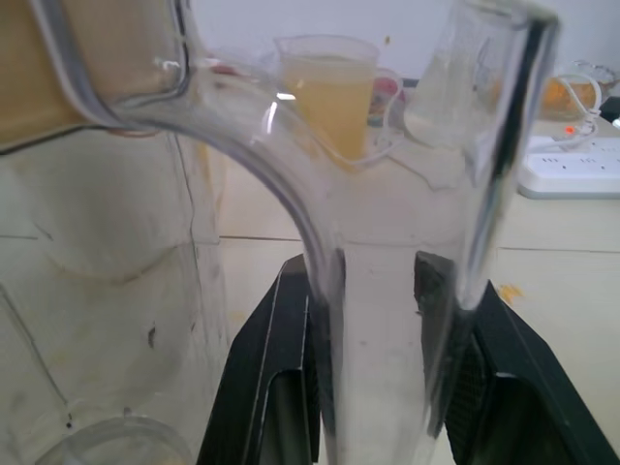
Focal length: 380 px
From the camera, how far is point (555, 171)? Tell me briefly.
Around 37.5 cm.
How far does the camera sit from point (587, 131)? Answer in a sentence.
It's 44.2 cm away.
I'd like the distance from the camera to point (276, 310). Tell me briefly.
Somewhere near 7.0 cm.
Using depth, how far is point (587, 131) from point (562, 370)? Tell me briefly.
Best guess: 49.4 cm.
